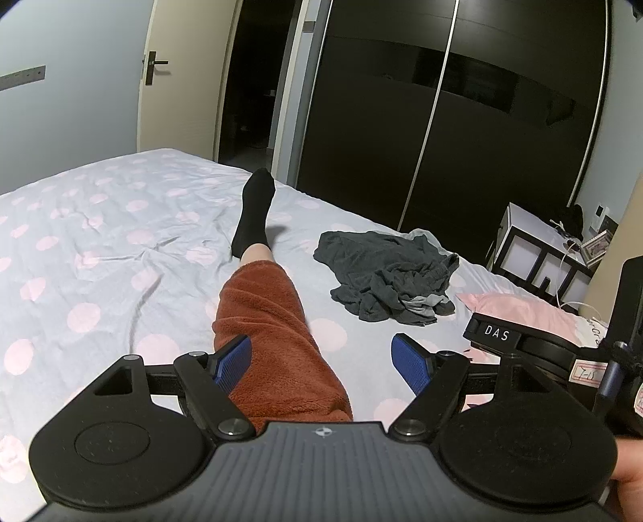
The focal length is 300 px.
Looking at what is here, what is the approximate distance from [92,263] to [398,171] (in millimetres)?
1768

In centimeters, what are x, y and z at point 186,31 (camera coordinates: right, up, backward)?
(-107.3, 185.8, -158.1)

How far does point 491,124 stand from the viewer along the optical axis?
4.491 ft

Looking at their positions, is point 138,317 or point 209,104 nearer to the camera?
point 138,317

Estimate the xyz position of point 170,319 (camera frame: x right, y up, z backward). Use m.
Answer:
(-0.256, -0.084, -0.445)

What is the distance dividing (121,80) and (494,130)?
2480 mm

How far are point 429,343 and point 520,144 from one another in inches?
58.32

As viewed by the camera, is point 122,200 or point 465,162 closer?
point 122,200

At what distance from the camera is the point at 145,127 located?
1.792m

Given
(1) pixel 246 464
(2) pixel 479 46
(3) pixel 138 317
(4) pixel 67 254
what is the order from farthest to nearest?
(2) pixel 479 46 → (4) pixel 67 254 → (3) pixel 138 317 → (1) pixel 246 464

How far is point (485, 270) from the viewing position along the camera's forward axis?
0.842 meters

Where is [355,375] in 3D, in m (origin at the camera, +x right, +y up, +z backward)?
(0.048, -0.165, -0.441)

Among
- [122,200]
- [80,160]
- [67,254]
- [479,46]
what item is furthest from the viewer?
[80,160]

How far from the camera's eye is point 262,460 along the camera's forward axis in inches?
2.05

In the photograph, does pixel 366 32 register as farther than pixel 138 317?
Yes

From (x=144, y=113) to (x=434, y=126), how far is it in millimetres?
2044

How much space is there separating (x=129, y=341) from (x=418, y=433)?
0.461 m

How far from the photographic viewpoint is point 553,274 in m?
0.982

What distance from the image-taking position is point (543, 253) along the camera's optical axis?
0.958 meters

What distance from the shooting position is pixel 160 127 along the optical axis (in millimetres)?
1909

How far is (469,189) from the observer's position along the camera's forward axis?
160.6 cm

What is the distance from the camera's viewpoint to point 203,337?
1.427 feet

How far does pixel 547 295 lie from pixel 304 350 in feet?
4.040
